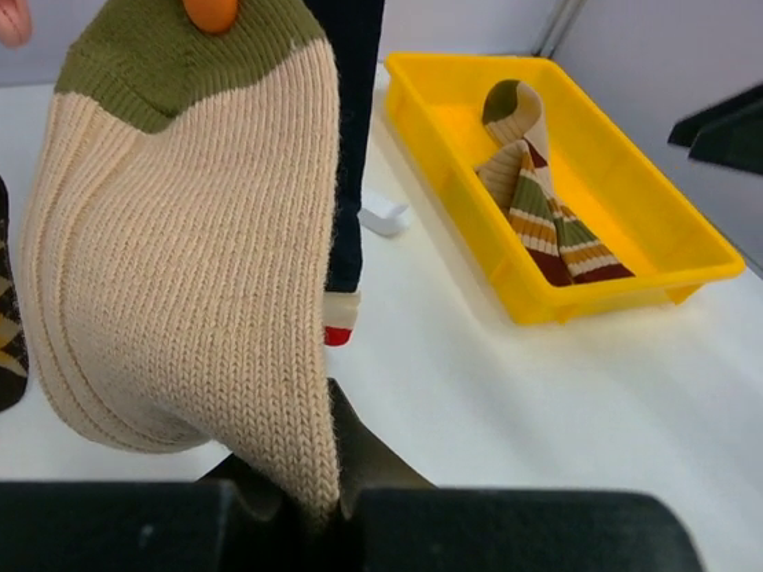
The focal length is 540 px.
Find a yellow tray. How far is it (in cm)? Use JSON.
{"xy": [608, 182], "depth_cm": 62.5}
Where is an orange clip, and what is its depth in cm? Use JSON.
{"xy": [211, 13], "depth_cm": 9.7}
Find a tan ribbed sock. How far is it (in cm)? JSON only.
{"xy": [178, 226], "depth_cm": 9.5}
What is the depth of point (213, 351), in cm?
8.8
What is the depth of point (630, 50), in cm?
76.8
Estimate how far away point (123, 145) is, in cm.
10.4
